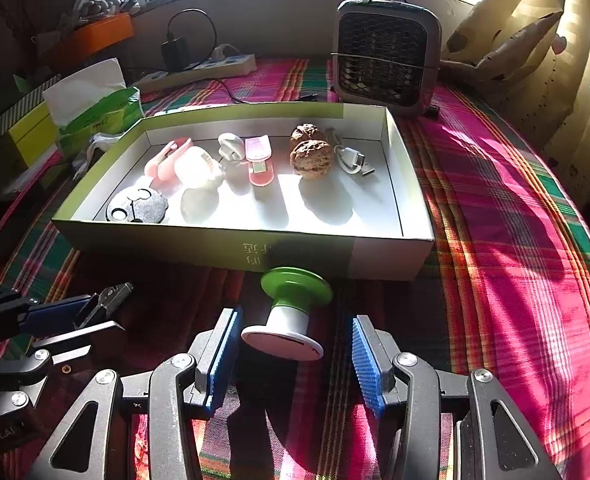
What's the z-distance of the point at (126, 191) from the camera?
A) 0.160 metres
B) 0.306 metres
A) 0.160 metres
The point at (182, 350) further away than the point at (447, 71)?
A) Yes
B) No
B) No
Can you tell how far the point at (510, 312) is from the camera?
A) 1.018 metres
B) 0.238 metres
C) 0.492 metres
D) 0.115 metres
D) 0.115 metres
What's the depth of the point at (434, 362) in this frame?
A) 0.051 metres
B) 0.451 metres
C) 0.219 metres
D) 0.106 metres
D) 0.106 metres
